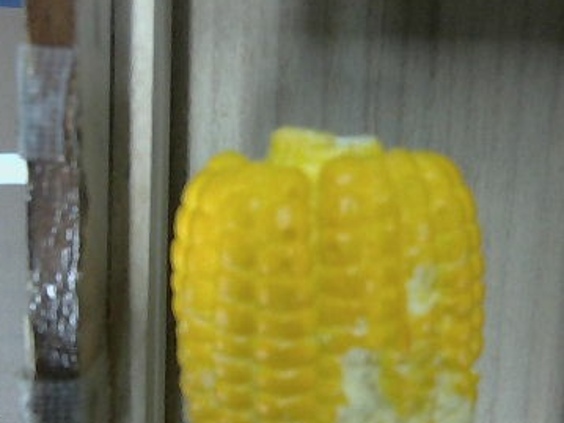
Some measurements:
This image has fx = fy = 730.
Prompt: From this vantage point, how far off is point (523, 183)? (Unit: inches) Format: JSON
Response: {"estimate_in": 8.2}

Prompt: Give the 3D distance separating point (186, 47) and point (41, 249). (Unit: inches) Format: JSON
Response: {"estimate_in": 3.3}

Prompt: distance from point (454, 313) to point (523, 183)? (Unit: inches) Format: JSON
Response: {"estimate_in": 4.3}

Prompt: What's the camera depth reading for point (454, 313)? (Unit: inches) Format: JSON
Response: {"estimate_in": 4.3}

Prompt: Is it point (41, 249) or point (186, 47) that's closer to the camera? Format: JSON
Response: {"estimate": "point (41, 249)"}

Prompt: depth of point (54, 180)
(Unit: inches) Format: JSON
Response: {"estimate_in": 5.1}

